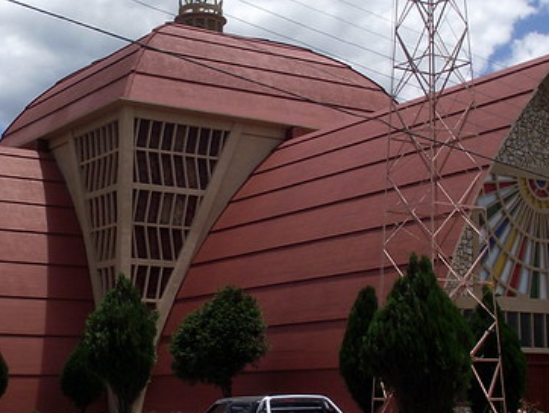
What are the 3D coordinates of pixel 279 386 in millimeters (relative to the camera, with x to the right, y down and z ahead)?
(192, 6535, 37263)

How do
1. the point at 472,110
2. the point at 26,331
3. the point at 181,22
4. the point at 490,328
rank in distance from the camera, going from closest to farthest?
the point at 490,328 → the point at 472,110 → the point at 26,331 → the point at 181,22

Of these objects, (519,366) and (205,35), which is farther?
(205,35)

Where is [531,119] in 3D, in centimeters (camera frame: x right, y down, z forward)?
(929, -315, 3708)

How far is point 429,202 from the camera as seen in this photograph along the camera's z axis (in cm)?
3330

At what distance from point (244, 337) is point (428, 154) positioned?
9.16 m

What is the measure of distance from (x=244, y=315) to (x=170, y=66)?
15.0 metres

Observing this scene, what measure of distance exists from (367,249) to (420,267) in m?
16.6

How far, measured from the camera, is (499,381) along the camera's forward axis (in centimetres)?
3008

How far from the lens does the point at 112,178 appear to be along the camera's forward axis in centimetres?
4591

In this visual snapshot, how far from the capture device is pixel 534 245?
36.6 metres

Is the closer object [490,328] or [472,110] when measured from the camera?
[490,328]

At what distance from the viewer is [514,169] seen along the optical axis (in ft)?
117

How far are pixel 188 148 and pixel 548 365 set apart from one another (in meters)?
19.0

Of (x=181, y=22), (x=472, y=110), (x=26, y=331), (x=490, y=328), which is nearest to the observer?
(x=490, y=328)

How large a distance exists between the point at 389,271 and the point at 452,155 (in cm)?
444

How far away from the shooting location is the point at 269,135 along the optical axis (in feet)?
161

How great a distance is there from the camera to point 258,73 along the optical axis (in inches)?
1957

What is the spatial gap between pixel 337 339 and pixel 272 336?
389 centimetres

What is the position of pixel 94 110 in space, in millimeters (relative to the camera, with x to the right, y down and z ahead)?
(-8132, -4358, 46352)

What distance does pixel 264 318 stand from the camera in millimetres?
38393

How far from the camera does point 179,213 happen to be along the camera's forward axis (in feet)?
152

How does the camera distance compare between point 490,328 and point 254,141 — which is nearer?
point 490,328
